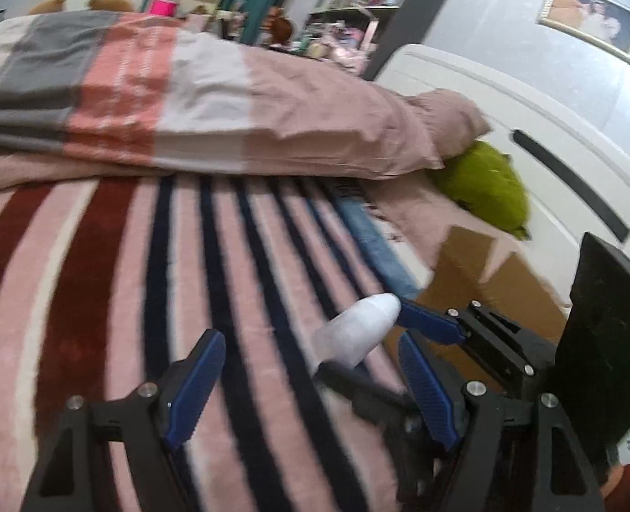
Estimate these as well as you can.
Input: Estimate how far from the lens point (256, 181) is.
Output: Estimated at 53.9 cm.
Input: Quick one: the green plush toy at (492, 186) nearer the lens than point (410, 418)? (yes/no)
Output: No.
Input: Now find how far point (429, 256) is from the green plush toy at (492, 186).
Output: That's roughly 32.3 cm.
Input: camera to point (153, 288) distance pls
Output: Around 26.3 cm.
